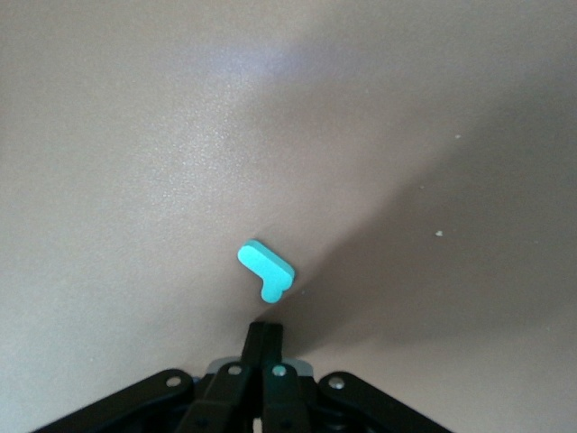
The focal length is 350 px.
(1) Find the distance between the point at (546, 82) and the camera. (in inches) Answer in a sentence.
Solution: The depth of the point at (546, 82) is 4.7 in.
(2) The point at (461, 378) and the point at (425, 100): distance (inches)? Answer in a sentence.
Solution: distance from the point at (461, 378) to the point at (425, 100) is roughly 4.7 in
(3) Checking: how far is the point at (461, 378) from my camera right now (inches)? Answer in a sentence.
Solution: The image puts the point at (461, 378) at a depth of 6.0 in.
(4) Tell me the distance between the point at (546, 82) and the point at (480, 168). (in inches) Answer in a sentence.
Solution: The Euclidean distance from the point at (546, 82) to the point at (480, 168) measures 1.4 in.
